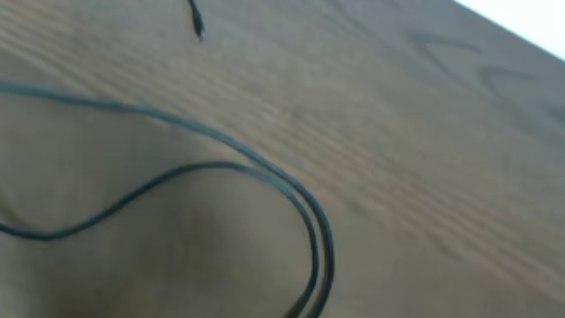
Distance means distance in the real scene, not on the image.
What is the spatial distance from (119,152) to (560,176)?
1.528 feet

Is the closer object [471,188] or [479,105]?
[471,188]

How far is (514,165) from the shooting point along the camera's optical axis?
23.13 inches

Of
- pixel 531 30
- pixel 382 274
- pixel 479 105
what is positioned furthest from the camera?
pixel 531 30

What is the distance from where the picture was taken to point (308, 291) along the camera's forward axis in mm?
418

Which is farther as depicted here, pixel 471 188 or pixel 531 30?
pixel 531 30

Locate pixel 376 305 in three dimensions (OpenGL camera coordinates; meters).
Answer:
(0.074, -0.115, -0.437)

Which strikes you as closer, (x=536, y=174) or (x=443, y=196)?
(x=443, y=196)

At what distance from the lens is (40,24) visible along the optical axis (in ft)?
1.447

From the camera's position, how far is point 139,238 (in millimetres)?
386

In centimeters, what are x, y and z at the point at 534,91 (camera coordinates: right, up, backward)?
(29.6, 7.8, -66.9)

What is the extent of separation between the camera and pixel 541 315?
500 millimetres

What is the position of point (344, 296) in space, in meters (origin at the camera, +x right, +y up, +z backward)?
(0.047, -0.107, -0.428)

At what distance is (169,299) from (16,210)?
0.117 meters

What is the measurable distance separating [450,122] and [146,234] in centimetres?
34.1

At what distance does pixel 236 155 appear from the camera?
0.454m

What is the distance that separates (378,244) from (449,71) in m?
0.250

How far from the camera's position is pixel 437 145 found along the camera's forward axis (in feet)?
1.823

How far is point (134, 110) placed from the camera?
1.428 ft

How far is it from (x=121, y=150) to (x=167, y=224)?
0.220 ft

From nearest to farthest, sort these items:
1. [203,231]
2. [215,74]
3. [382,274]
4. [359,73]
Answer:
[203,231] < [382,274] < [215,74] < [359,73]

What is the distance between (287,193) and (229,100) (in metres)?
0.095

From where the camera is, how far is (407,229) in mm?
487
